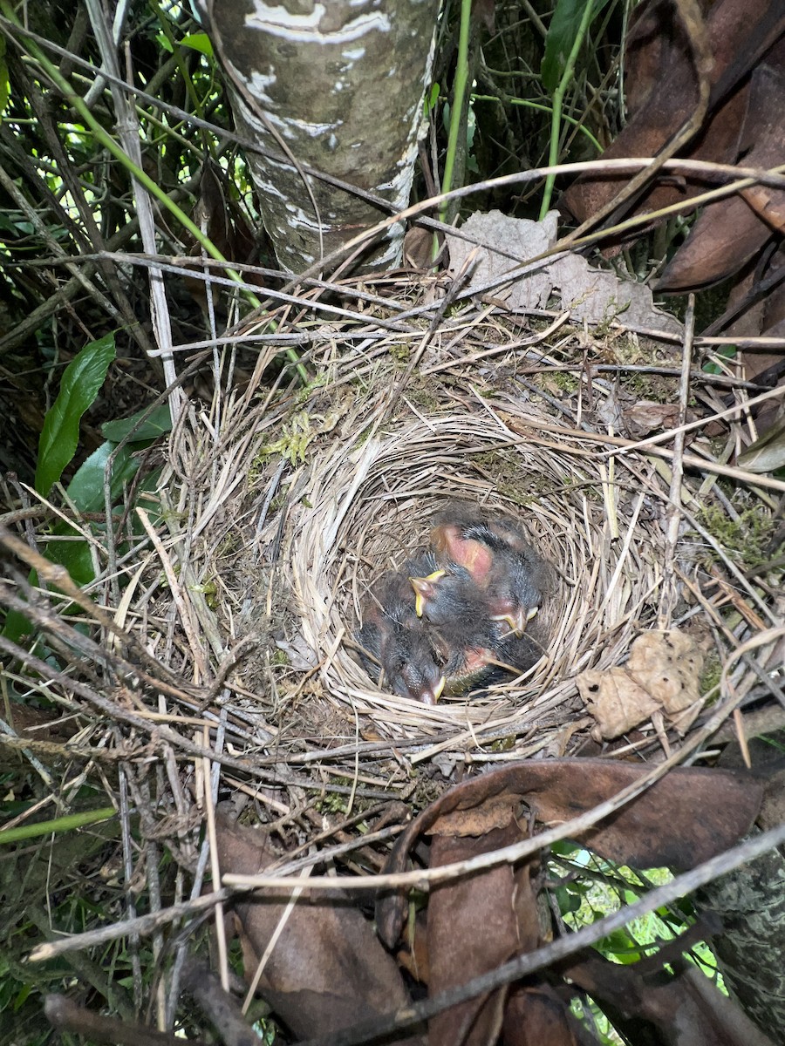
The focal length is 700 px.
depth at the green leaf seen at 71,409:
18.5 cm
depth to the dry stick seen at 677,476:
16.8 cm
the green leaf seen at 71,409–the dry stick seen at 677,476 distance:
15.4 cm
